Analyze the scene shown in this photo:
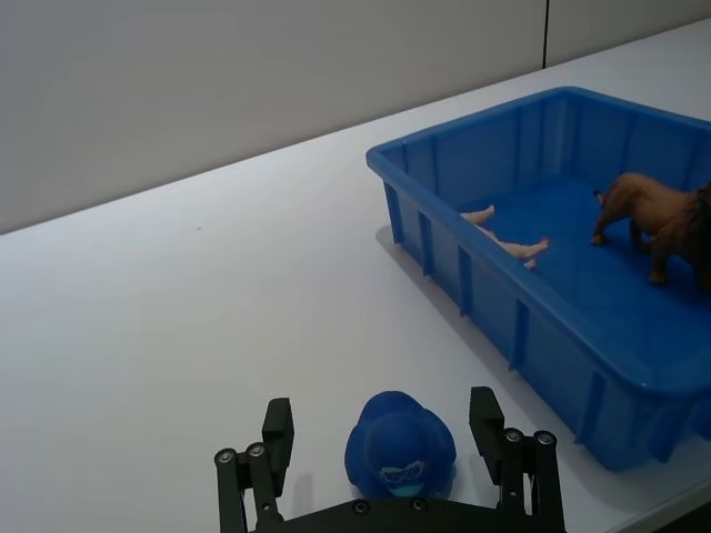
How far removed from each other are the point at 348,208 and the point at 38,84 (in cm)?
32.3

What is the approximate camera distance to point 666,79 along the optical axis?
0.50m

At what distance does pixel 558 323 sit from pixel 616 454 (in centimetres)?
6.3

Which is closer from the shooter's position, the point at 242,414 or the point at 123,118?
the point at 242,414

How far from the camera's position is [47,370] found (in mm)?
268

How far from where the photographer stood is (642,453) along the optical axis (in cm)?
17.3

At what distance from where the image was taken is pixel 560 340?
172 mm

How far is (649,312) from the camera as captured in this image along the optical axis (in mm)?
235

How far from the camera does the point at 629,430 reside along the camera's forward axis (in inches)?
6.24

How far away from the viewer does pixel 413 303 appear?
0.897 ft

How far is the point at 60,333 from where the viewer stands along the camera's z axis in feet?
0.97

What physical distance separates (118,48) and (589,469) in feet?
1.66

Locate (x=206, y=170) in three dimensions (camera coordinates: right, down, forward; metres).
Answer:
(-0.178, -0.106, 0.515)

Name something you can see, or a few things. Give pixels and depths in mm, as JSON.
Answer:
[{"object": "box", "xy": [556, 332], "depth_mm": 161}, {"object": "small round blue toy", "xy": [399, 451], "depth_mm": 152}]

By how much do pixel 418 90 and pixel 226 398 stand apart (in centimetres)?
46.4

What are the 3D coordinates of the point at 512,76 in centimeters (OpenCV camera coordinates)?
(21.3, -25.3, 59.7)

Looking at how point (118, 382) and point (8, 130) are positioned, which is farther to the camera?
point (8, 130)

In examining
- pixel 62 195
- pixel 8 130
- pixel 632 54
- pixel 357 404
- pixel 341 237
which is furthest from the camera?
pixel 632 54
